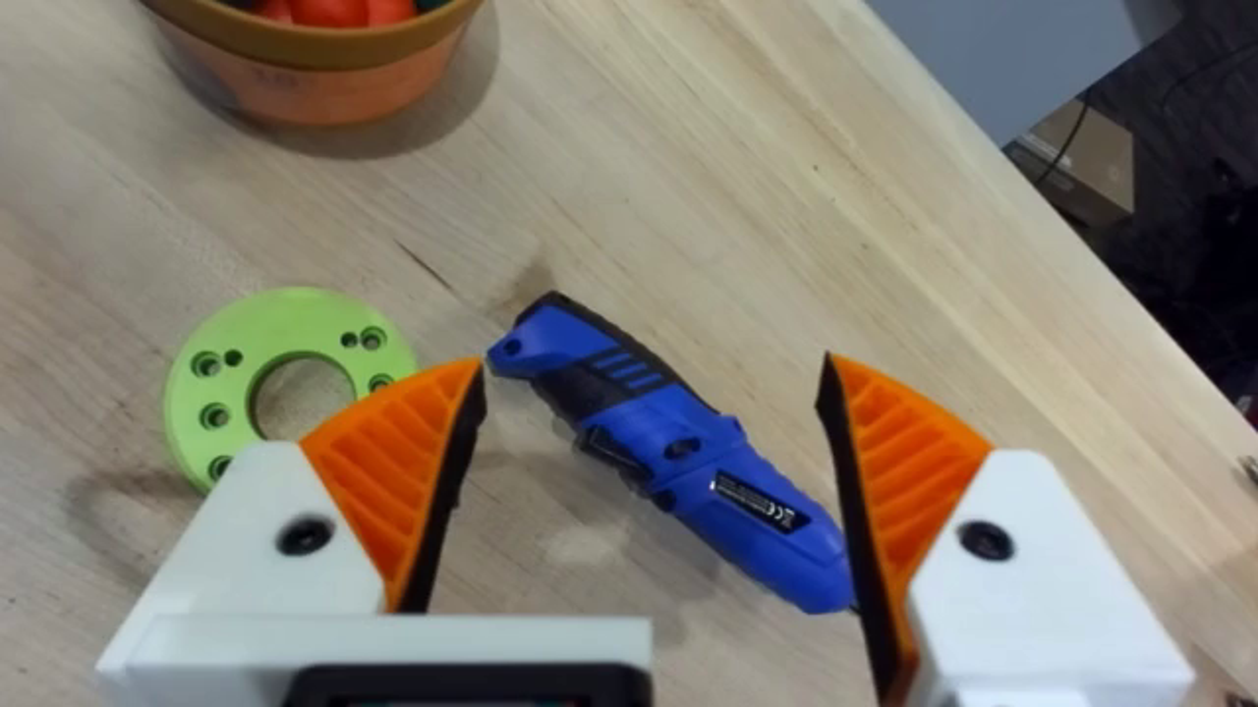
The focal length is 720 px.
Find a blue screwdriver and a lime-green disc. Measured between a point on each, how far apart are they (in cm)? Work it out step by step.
Blue screwdriver: pixel (681, 474), depth ≈ 29.0 cm
Lime-green disc: pixel (274, 374), depth ≈ 28.5 cm
Offset across the image ≈ 16.7 cm
Depth offset = 29.0 - 28.5 = 0.5 cm
Total distance = √(offset across the image² + depth offset²) = √(16.7² + 0.5²) = 16.7 cm
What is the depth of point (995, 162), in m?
0.475
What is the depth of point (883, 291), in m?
0.412
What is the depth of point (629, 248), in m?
0.356
